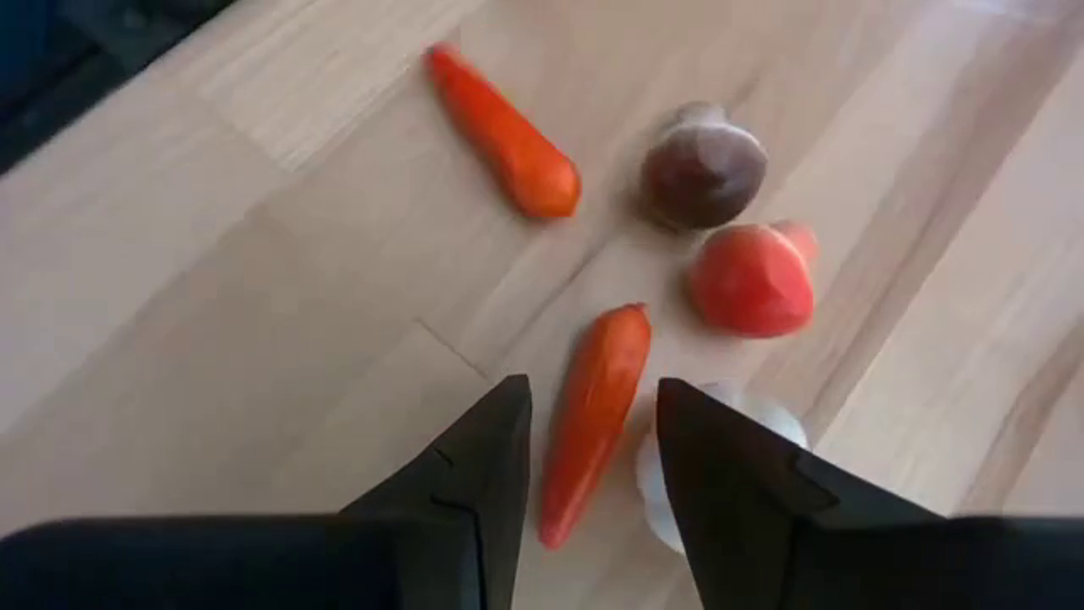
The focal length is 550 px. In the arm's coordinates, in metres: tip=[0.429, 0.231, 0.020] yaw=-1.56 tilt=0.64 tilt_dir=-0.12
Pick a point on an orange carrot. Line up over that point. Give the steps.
Orange carrot: at (536, 171)
Going straight down, the gripper lands at: (588, 408)
Offset right in the picture ≈ -0.012 m
Offset up in the picture ≈ 0.055 m
Picture right, in the arm's axes = (cos(yaw), sin(yaw)) = (cos(-1.56), sin(-1.56)) = (0.011, -1.000)
Picture up, in the arm's axes = (-sin(yaw), cos(yaw)) = (1.000, 0.011)
Move = offset right × picture right + offset up × picture up = -0.012 × (0.011, -1.000) + 0.055 × (1.000, 0.011) = (0.055, 0.013) m
Target = tip + move = (0.429, 0.231) + (0.055, 0.013) = (0.484, 0.244) m
Distance to move = √(0.055² + 0.013²) = 0.057 m
Lined up already (within 0.02 m)? 0.057 ≥ 0.02, so no
